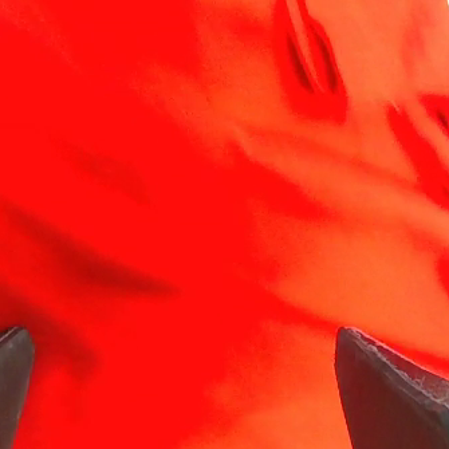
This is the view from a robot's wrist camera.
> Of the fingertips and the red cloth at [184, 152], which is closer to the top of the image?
The red cloth at [184, 152]
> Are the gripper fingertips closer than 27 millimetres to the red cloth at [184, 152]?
No
